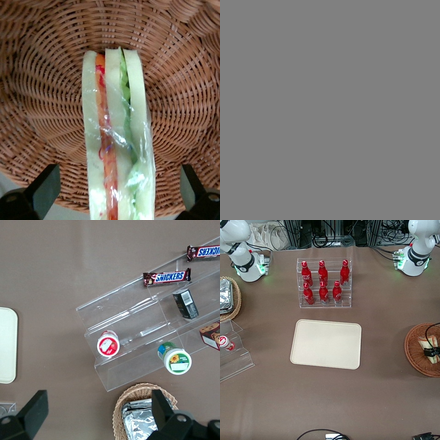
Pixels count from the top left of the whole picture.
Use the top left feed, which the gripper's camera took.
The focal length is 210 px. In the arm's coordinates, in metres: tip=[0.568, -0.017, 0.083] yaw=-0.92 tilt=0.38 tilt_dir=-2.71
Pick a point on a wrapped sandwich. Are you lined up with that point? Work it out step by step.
Wrapped sandwich: pixel (119, 147)
Where the gripper would land: (121, 167)
Gap right in the picture ~ -0.001 m
Gap up in the picture ~ 0.021 m
Picture right, in the arm's axes = (cos(yaw), sin(yaw)) = (cos(-0.92), sin(-0.92)) = (0.606, -0.796)
Picture up, in the arm's axes = (-sin(yaw), cos(yaw)) = (0.796, 0.606)
Move = gap right * picture right + gap up * picture up = -0.001 * (0.606, -0.796) + 0.021 * (0.796, 0.606) = (0.016, 0.014) m
Goal = tip + move = (0.568, -0.017) + (0.016, 0.014) = (0.584, -0.003) m
Distance to move = sqrt(0.016**2 + 0.014**2) = 0.021 m
Lined up (within 0.02 m)? 0.021 >= 0.02, so no
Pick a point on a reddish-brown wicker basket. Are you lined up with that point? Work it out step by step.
Reddish-brown wicker basket: pixel (204, 77)
Where the gripper would land: (121, 167)
Gap right in the picture ~ 0.072 m
Gap up in the picture ~ 0.047 m
Picture right, in the arm's axes = (cos(yaw), sin(yaw)) = (cos(-0.92), sin(-0.92)) = (0.606, -0.796)
Picture up, in the arm's axes = (-sin(yaw), cos(yaw)) = (0.796, 0.606)
Move = gap right * picture right + gap up * picture up = 0.072 * (0.606, -0.796) + 0.047 * (0.796, 0.606) = (0.081, -0.029) m
Goal = tip + move = (0.568, -0.017) + (0.081, -0.029) = (0.649, -0.046) m
Distance to move = sqrt(0.081**2 + (-0.029)**2) = 0.086 m
Lined up (within 0.02 m)? 0.086 >= 0.02, so no
